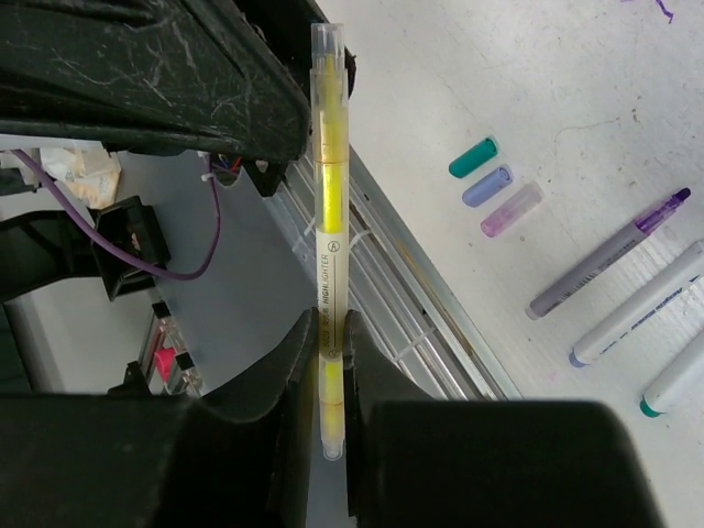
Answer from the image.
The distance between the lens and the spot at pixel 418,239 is 0.33m.
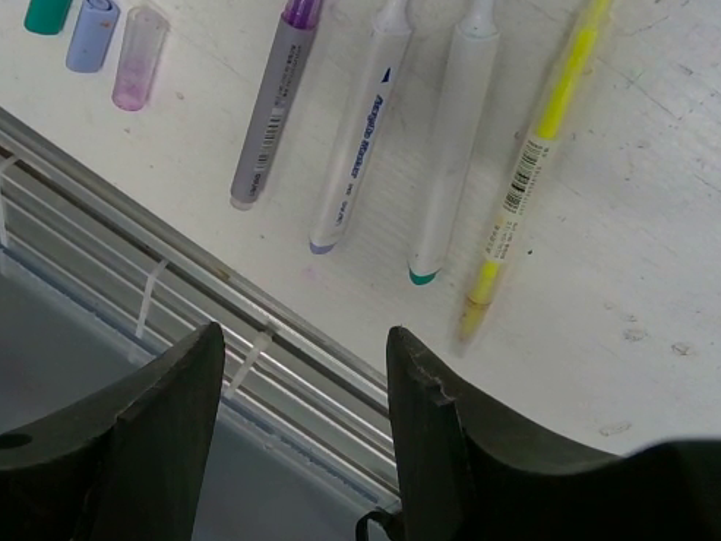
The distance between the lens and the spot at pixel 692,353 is 0.20m.
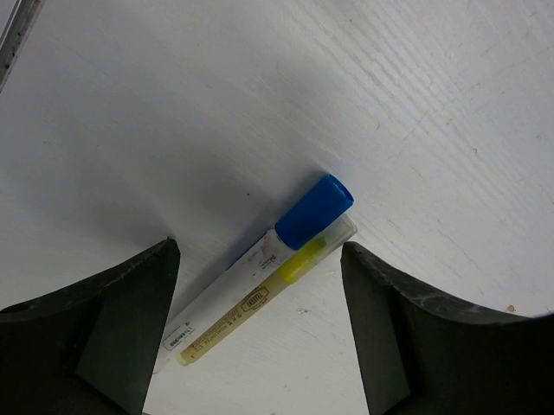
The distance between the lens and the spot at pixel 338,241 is 0.14m.
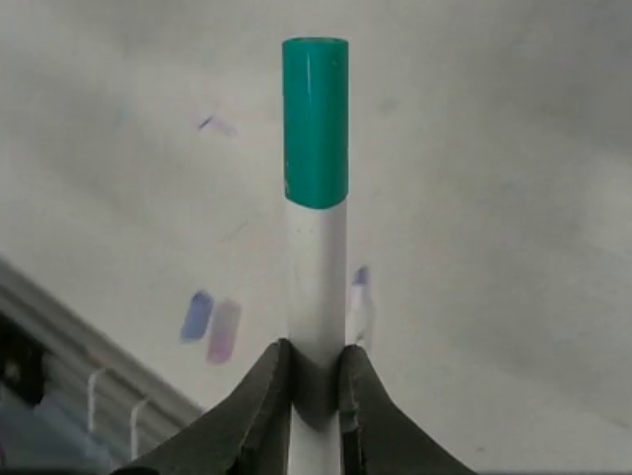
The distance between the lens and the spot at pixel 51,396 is 0.54m.
